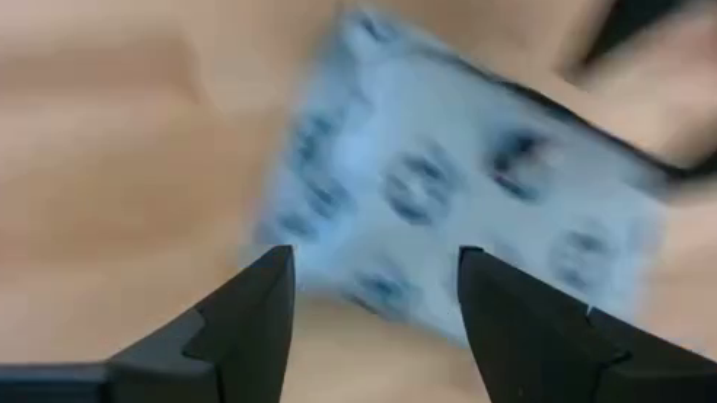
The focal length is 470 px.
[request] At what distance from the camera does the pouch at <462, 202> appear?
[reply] roughly 194 mm
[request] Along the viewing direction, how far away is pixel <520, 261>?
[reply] roughly 203 mm
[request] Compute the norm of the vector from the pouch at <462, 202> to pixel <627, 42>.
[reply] roughly 106 mm
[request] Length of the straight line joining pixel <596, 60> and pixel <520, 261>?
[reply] roughly 99 mm
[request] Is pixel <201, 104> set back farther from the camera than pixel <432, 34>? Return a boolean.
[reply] false
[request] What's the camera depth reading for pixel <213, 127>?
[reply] roughly 204 mm
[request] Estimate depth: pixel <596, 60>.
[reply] roughly 217 mm
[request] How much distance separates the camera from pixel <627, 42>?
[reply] roughly 211 mm
